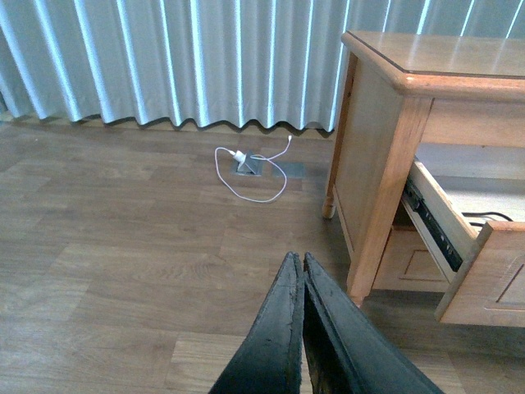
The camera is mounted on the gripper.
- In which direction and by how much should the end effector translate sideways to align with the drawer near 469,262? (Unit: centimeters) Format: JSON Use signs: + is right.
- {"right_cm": 20.3}
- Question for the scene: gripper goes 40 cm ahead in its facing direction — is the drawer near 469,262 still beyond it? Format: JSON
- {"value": false}
